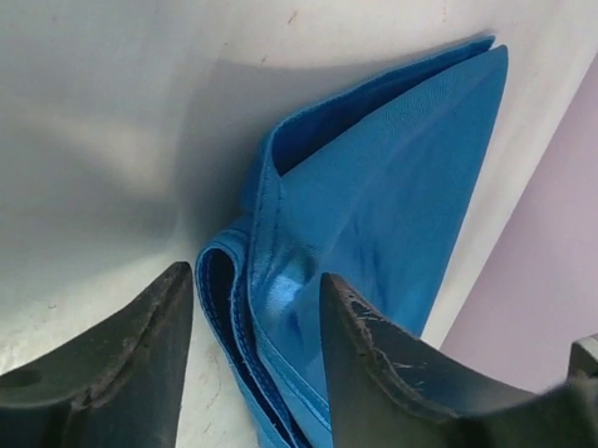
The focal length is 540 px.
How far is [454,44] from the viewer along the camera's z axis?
10.47 inches

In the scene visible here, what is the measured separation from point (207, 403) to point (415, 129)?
0.144 m

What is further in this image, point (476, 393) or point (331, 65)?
point (331, 65)

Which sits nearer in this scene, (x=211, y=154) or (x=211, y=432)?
(x=211, y=154)

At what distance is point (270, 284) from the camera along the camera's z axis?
158mm

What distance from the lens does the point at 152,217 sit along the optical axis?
0.142 metres

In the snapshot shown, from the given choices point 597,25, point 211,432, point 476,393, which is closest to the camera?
point 476,393

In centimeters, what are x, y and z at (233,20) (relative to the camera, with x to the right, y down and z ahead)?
(-1.7, -5.1, 13.3)

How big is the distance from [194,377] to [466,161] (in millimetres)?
196

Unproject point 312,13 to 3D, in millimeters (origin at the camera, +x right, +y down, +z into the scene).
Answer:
(4, -62, 158)

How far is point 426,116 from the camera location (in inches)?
9.20

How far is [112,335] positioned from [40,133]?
42 millimetres

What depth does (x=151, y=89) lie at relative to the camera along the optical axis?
12.1cm

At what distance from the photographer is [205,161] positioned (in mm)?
149

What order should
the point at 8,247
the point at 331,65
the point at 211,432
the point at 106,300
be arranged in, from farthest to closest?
the point at 211,432 → the point at 331,65 → the point at 106,300 → the point at 8,247

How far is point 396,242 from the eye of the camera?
279 mm

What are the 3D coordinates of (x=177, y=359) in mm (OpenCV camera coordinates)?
(-26, 29, 114)

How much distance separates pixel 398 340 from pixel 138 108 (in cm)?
7.6

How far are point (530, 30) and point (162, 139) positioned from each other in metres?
0.324

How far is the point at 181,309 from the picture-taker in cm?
12.0

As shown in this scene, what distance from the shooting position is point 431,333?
0.646 metres

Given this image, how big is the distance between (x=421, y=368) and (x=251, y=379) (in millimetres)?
102

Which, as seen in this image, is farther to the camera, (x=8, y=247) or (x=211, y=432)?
(x=211, y=432)
